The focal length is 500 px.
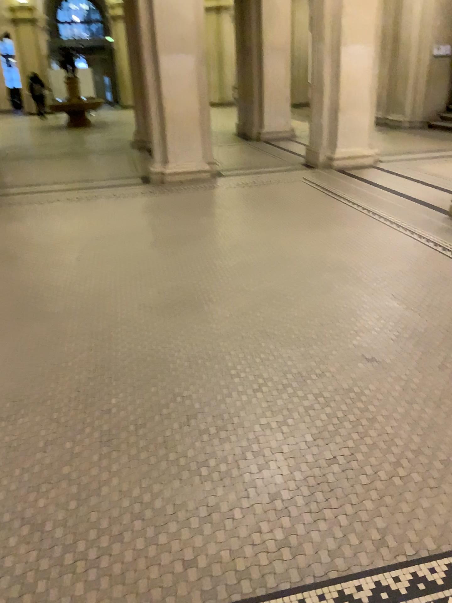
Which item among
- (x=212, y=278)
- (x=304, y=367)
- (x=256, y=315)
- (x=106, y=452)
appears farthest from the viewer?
(x=212, y=278)

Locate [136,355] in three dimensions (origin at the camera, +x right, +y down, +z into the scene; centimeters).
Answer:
(-50, 35, 286)

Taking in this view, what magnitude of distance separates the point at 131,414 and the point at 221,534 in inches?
31.9

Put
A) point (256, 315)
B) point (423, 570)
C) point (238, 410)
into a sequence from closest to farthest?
point (423, 570) < point (238, 410) < point (256, 315)

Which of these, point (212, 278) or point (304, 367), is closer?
point (304, 367)

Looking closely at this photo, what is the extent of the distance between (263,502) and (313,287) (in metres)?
2.03

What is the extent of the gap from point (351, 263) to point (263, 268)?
2.32 feet

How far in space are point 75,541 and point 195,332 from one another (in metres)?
1.53

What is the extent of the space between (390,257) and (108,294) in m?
2.30

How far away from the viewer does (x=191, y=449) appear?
83.6 inches

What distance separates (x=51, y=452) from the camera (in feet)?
7.06

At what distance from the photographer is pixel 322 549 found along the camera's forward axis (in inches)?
65.2

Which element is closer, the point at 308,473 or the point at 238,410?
the point at 308,473

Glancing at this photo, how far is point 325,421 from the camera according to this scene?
7.41ft

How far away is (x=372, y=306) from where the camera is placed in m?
3.31

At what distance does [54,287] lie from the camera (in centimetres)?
388

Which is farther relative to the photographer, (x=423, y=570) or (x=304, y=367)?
(x=304, y=367)

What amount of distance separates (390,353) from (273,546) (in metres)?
1.42

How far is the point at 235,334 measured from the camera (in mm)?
3031

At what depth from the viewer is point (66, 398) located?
2521mm

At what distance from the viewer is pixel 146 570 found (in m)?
1.61

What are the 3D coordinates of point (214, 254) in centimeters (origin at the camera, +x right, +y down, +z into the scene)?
(-9, -35, 439)

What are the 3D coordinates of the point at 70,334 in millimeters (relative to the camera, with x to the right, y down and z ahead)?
(-969, 248, 3146)
